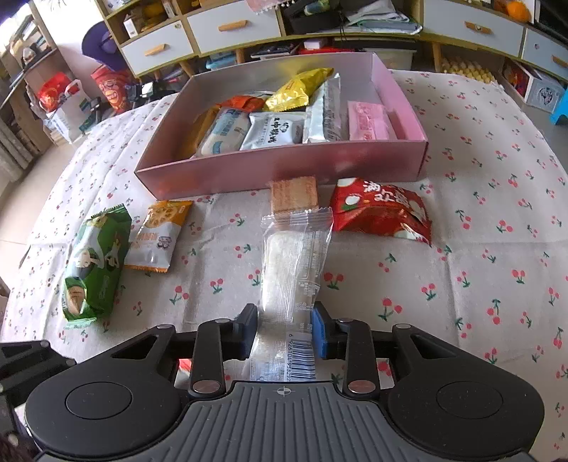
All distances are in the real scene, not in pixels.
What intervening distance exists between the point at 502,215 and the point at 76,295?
1.206 ft

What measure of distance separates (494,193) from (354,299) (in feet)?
0.544

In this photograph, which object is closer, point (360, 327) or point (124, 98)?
point (360, 327)

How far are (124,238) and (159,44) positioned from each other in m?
1.146

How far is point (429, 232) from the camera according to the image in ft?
0.563

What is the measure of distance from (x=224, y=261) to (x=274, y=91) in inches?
9.97

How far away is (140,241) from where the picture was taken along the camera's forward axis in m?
0.204

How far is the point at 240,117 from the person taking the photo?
258 millimetres

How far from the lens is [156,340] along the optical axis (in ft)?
0.245

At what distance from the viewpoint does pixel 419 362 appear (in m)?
0.061

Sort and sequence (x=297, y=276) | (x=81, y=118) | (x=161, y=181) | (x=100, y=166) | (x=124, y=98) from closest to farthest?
(x=297, y=276)
(x=161, y=181)
(x=100, y=166)
(x=124, y=98)
(x=81, y=118)

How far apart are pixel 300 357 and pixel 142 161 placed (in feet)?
0.712

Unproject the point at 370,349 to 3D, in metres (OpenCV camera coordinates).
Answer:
(0.025, 0.031, 0.072)

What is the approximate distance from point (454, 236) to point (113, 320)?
0.286m

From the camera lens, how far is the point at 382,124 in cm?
20.8

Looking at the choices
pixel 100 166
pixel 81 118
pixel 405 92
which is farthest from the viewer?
pixel 81 118

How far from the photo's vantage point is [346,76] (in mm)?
295

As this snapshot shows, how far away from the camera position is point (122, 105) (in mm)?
1127

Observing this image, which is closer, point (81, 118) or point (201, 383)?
point (201, 383)

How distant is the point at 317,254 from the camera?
14.0 centimetres

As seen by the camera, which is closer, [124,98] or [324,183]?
[324,183]

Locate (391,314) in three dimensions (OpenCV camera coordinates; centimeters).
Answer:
(6.8, 4.4, 15.6)

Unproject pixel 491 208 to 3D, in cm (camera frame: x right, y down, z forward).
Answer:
(17.7, -3.2, 17.5)
